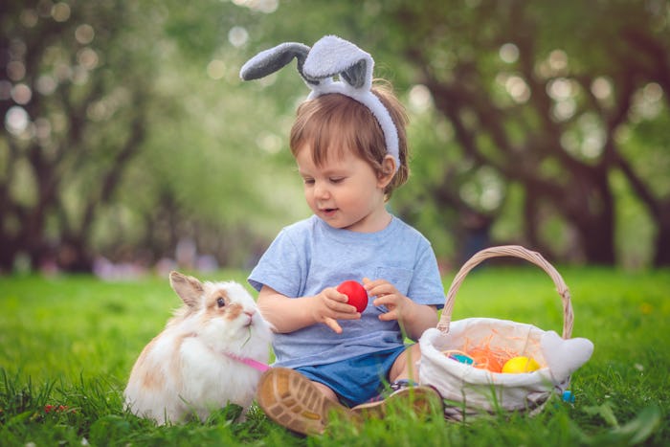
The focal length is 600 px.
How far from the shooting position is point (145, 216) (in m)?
29.4

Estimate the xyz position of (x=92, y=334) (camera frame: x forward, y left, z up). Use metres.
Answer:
(5.46, 2.22, -1.01)

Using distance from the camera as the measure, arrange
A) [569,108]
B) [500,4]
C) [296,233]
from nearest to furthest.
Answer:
[296,233], [500,4], [569,108]

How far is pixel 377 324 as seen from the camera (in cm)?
286

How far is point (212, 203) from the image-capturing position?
2323 centimetres

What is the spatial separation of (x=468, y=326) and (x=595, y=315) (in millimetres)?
3097

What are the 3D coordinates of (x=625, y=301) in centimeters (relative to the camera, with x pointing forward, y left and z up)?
(610, -296, -80)

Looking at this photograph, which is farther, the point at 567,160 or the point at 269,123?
the point at 269,123

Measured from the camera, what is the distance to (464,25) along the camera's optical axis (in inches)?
483

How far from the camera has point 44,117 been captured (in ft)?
54.9

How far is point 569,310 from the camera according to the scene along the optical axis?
245 cm

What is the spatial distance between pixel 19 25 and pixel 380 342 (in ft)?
48.3

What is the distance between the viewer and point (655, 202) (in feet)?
52.0

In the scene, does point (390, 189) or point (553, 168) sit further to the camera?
point (553, 168)

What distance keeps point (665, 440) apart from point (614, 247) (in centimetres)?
1586

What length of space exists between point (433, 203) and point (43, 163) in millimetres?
11086

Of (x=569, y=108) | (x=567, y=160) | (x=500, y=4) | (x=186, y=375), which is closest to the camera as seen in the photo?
(x=186, y=375)

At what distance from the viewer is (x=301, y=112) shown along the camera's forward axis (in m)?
2.91

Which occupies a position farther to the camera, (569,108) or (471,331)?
(569,108)

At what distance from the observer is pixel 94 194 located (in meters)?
21.7

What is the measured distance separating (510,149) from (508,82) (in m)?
2.75

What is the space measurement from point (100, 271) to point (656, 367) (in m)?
23.4

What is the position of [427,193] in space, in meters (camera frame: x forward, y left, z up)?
(15.23, -2.35, 0.76)
